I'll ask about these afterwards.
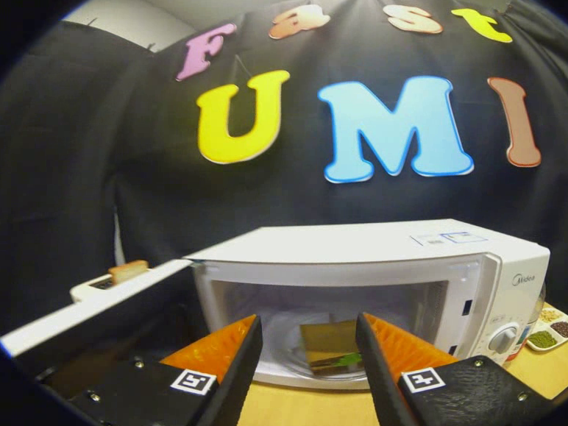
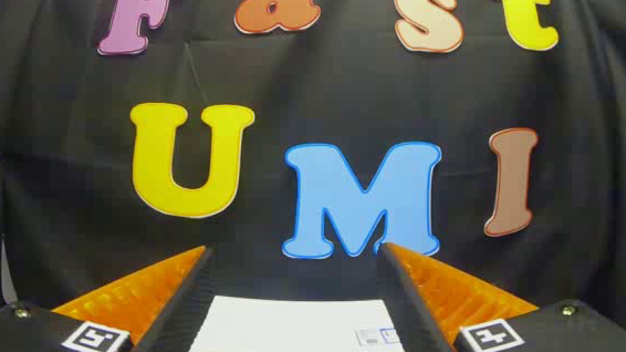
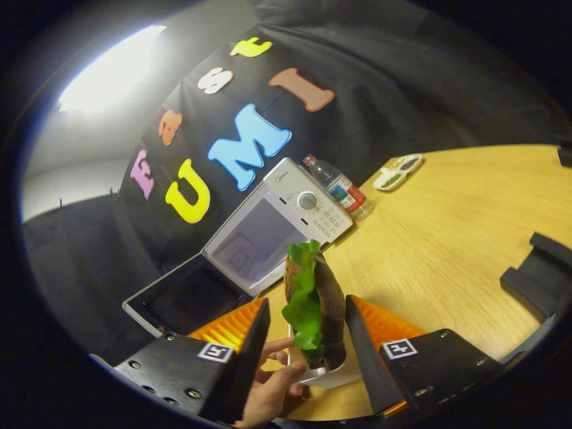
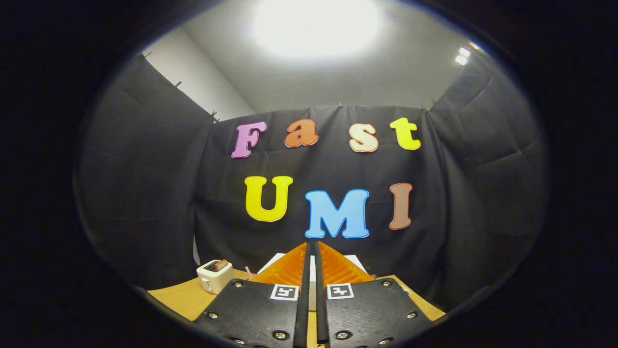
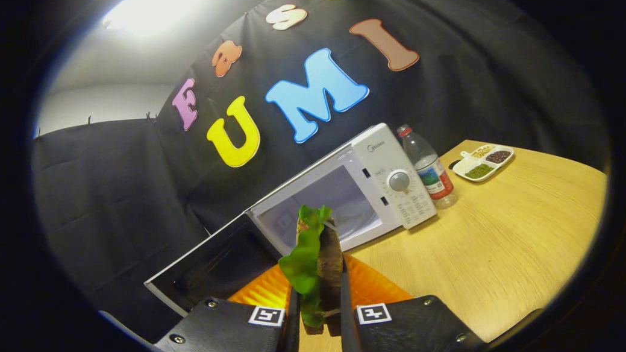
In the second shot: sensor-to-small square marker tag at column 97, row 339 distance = 76 mm
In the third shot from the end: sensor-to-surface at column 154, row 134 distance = 951 mm
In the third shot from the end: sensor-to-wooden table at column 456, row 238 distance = 163 mm
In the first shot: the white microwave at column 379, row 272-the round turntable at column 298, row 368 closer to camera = the white microwave
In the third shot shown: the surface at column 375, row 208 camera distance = 447 mm
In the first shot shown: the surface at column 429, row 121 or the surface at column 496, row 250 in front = the surface at column 496, row 250
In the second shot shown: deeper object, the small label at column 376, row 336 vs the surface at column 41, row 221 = the surface at column 41, row 221
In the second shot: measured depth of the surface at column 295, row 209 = 790 mm
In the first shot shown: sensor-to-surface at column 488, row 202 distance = 414 mm
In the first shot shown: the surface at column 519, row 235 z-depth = 383 mm
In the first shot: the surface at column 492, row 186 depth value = 407 mm
